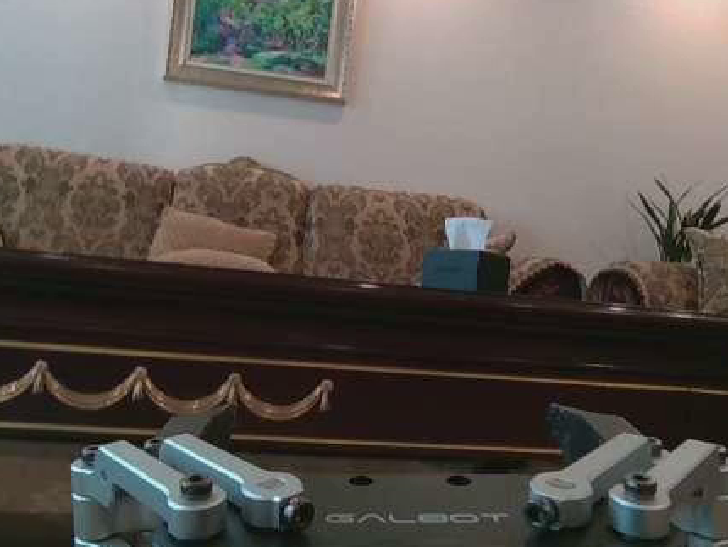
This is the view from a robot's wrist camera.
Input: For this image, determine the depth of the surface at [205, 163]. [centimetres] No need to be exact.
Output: The camera sees the surface at [205, 163] at a depth of 272 centimeters.
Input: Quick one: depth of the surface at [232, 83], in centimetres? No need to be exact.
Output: Seen from the camera, the surface at [232, 83] lies at a depth of 292 centimeters.
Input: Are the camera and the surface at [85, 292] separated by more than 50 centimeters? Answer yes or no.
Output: Yes.
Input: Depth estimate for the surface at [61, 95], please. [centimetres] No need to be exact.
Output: From the lens, the surface at [61, 95] is about 278 centimeters away.
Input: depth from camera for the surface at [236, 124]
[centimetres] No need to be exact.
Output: The camera's distance to the surface at [236, 124] comes out to 292 centimeters.
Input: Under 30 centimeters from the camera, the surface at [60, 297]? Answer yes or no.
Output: No.
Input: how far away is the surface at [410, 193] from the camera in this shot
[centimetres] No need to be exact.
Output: The estimated depth of the surface at [410, 193] from the camera is 279 centimeters.
